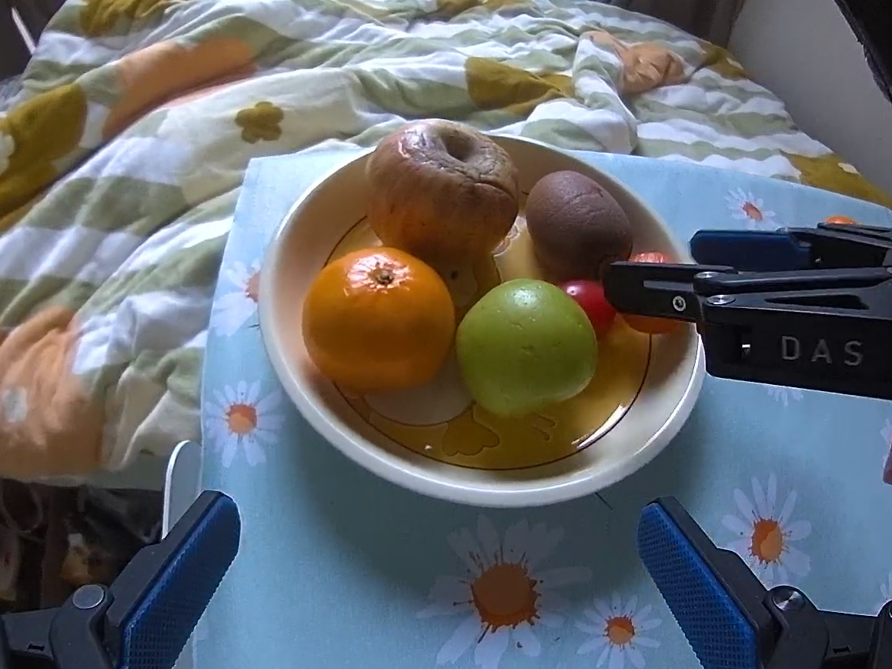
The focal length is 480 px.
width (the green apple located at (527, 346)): 5 centimetres.
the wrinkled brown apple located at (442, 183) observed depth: 18 centimetres.
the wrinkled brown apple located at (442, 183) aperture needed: 6 centimetres.
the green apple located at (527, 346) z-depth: 16 centimetres.
